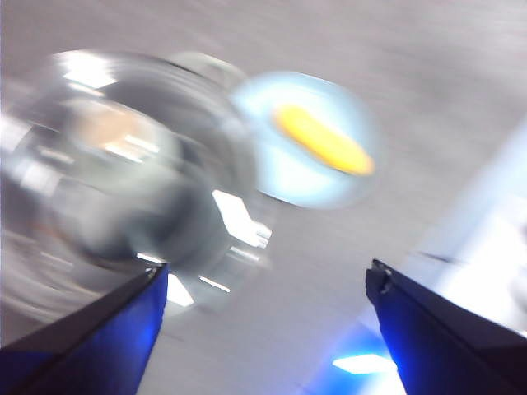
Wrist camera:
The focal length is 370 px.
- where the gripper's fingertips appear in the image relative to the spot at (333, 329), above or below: above
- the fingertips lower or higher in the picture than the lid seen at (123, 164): lower
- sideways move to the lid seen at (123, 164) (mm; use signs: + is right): -111
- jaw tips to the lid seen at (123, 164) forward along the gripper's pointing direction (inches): 6.6
